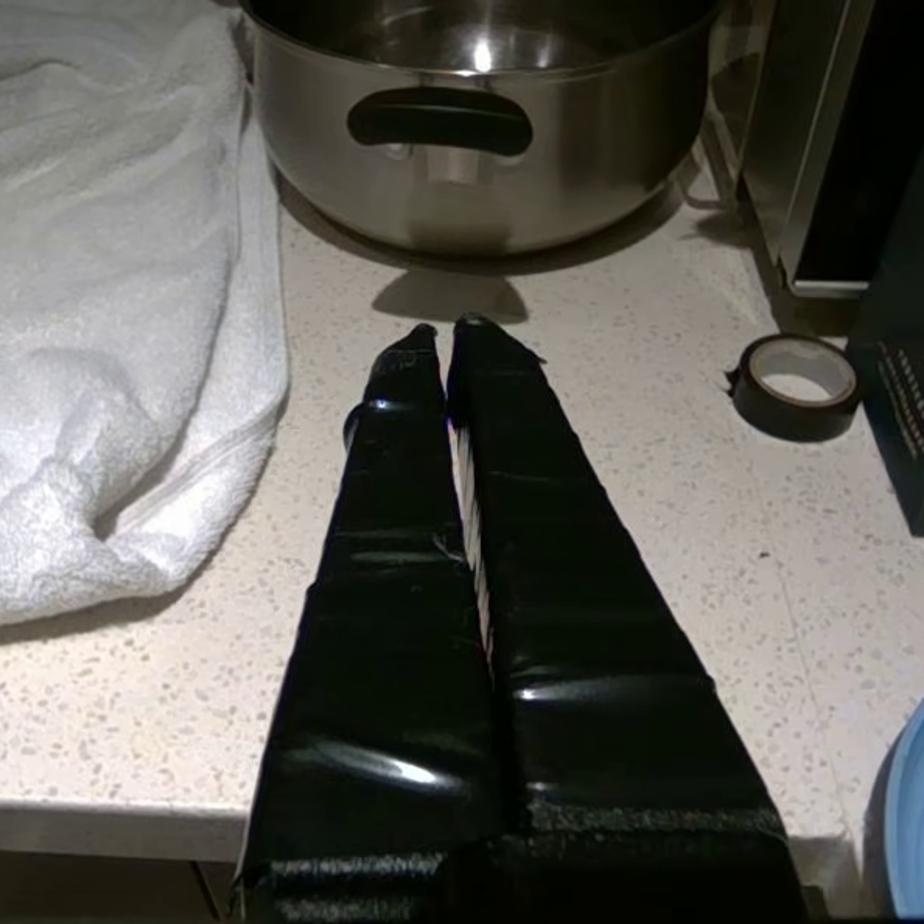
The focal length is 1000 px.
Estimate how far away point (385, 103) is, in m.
0.400
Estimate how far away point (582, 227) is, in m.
0.498
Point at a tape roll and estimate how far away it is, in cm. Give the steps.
Position in the image: (791, 378)
Edges: (731, 388), (859, 388)
Apparent span = 859 - 731 = 128 px
Real span: about 5.4 cm
Distance = focal length * real span / apparent span = 1000 * 5.4 / 128 = 42.2 cm
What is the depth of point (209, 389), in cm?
45.2
